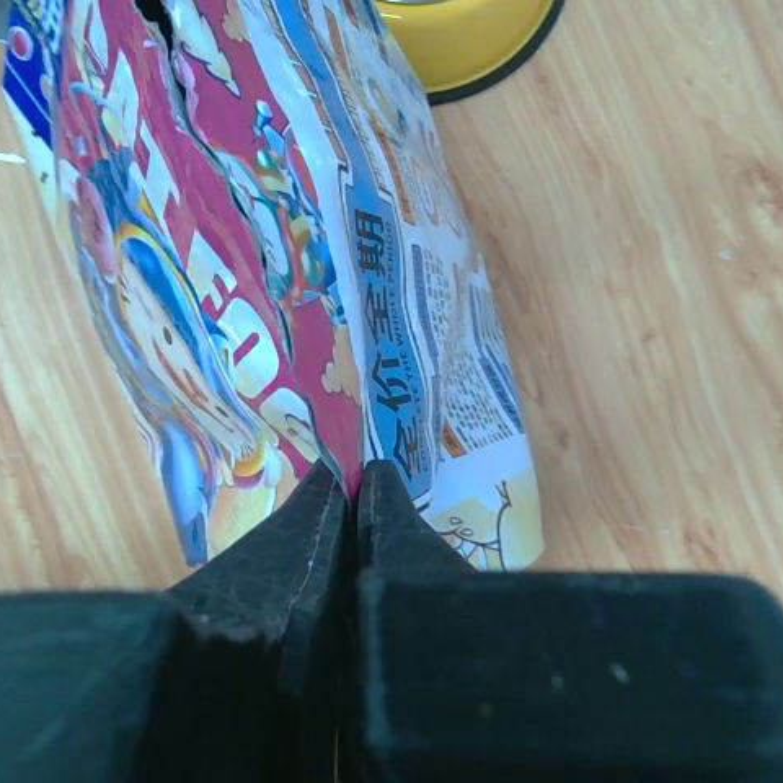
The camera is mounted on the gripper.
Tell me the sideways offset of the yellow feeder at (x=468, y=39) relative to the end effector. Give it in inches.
My estimate is 2.1 in to the right.
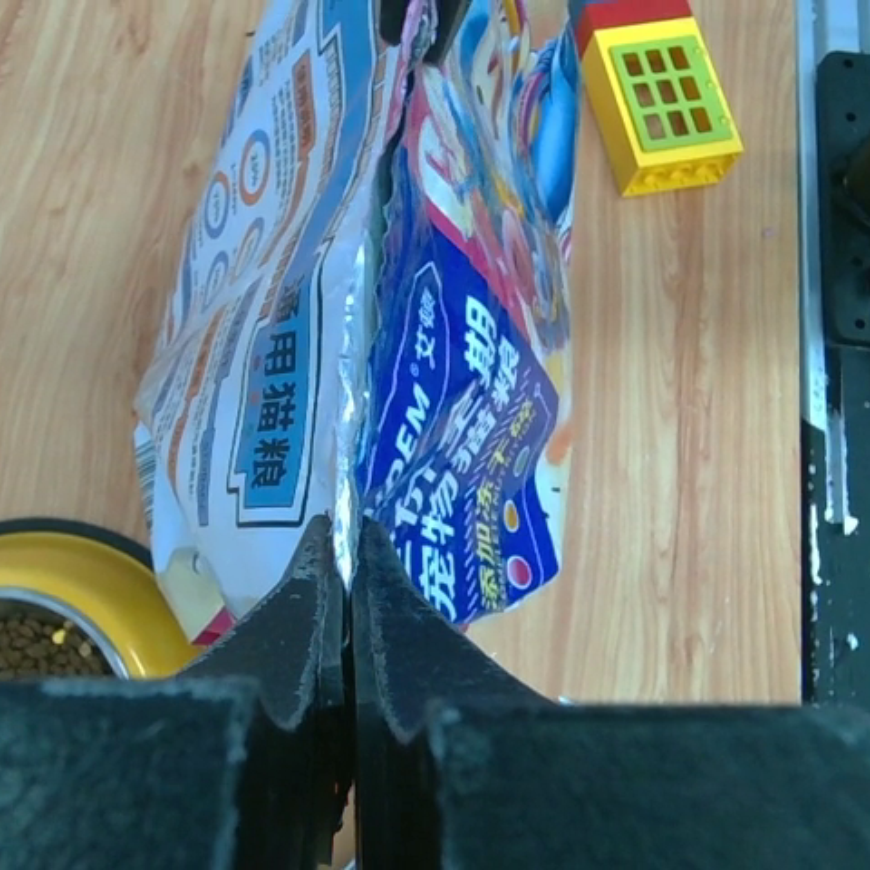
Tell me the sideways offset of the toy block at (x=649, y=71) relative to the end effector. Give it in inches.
My estimate is 6.8 in to the right.
